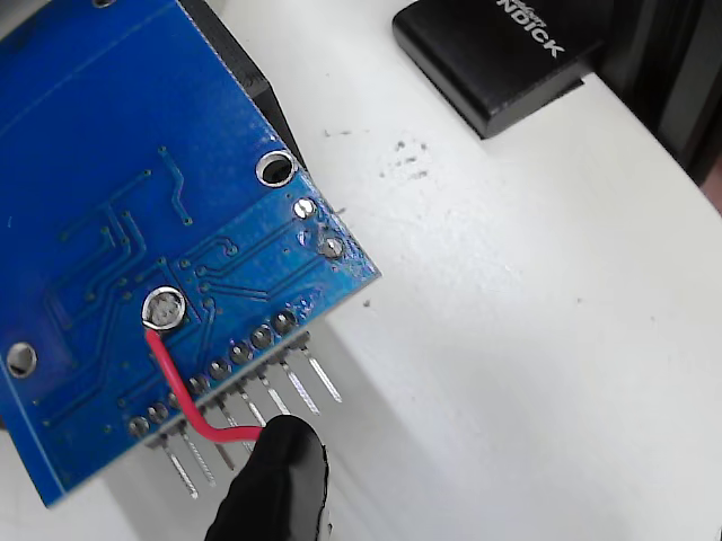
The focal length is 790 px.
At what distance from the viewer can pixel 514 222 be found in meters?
0.219

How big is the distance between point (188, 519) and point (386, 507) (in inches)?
2.18

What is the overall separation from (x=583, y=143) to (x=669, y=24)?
0.049m

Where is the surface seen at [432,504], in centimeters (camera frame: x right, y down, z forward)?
(1.3, 6.1, 19.7)

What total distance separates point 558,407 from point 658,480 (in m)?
0.036

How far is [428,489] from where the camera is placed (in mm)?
199

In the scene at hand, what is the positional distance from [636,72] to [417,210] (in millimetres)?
79

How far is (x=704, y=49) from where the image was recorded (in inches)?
6.95

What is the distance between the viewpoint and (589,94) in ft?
0.753

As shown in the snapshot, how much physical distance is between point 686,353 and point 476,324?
61mm

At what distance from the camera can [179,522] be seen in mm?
201

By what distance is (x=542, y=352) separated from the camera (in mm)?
207

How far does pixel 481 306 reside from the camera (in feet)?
0.697

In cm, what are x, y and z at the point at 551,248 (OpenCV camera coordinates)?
(4.8, -0.7, 21.6)

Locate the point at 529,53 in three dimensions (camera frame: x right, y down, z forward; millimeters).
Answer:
(43, -65, 217)

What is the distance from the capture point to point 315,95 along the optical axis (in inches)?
9.32

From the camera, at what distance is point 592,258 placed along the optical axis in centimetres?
21.4

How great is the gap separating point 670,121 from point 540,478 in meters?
0.111
